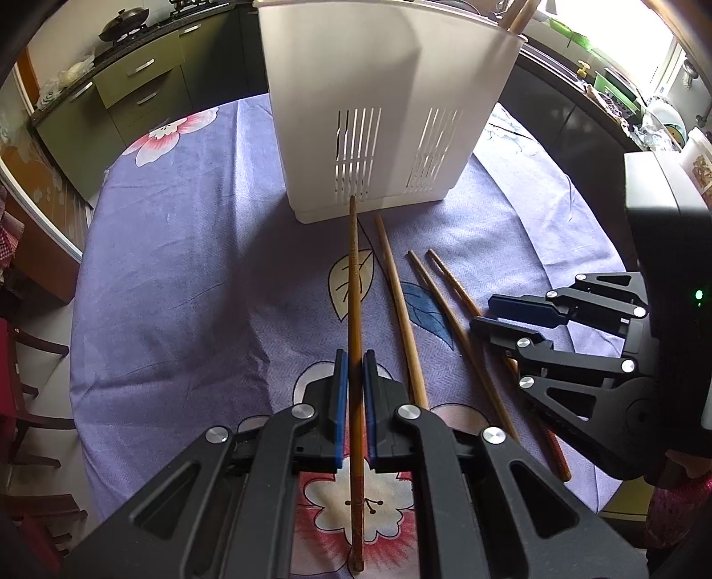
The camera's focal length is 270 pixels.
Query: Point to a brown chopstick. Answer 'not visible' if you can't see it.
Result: (354, 276)
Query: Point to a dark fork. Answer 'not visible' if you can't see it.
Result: not visible
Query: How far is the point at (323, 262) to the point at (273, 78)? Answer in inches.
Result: 4.9in.
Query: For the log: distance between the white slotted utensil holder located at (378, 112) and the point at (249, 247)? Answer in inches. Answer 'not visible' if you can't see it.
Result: 5.1in.
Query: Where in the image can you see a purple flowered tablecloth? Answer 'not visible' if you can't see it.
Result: (178, 276)
